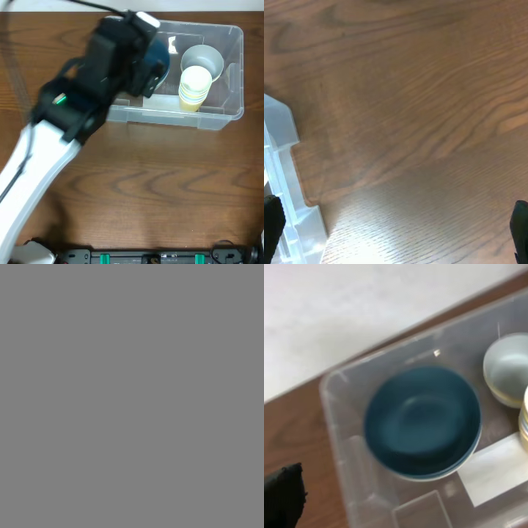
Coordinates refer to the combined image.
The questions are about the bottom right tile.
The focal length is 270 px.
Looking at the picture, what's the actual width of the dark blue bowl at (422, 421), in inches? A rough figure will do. Roughly 6 inches.
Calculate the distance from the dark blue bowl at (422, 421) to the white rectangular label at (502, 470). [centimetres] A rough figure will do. Roughly 14 centimetres.
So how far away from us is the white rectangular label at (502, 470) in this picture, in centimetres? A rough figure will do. Roughly 42 centimetres.
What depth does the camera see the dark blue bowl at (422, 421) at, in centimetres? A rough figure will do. Roughly 43 centimetres.
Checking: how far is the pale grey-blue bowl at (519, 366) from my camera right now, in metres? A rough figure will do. Roughly 0.47 metres.
